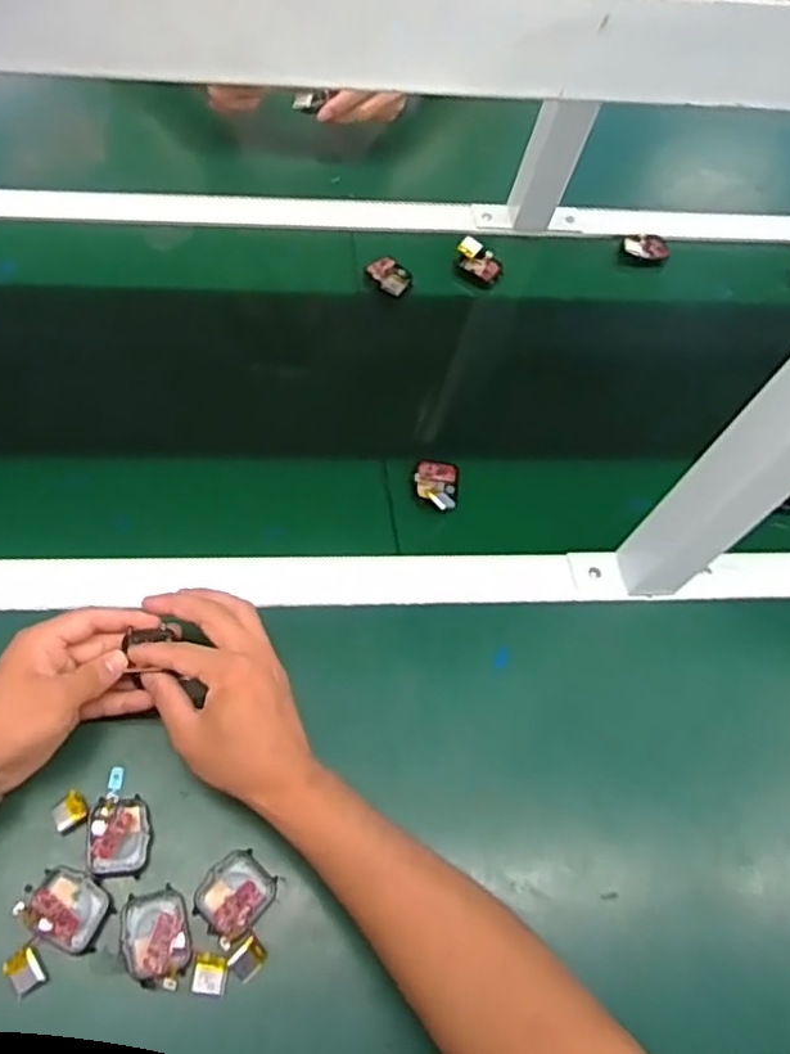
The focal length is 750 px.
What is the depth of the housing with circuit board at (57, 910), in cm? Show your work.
Edge pixels: (26, 887), (101, 927)
Actual size ~ 5.1 cm
Size in the image = sqrt((101 - 26)**2 + (927 - 887)**2) = 85 px
Distance = focal length * actual size / size in the image = 750 * 5.1 / 85 = 45.0 cm
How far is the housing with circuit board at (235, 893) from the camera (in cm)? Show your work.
Edge pixels: (209, 932), (275, 876)
Actual size ~ 5.3 cm
Size in the image = sqrt((275 - 209)**2 + (932 - 876)**2) = 87 px
Distance = focal length * actual size / size in the image = 750 * 5.3 / 87 = 45.7 cm
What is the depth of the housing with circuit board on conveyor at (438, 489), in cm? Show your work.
Edge pixels: (437, 461), (437, 511)
Actual size ~ 4.2 cm
Size in the image = 511 - 461 = 50 px
Distance = focal length * actual size / size in the image = 750 * 4.2 / 50 = 63.0 cm
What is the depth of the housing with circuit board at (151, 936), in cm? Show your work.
Edge pixels: (156, 890), (156, 987)
Actual size ~ 5.7 cm
Size in the image = 987 - 890 = 97 px
Distance = focal length * actual size / size in the image = 750 * 5.7 / 97 = 44.1 cm
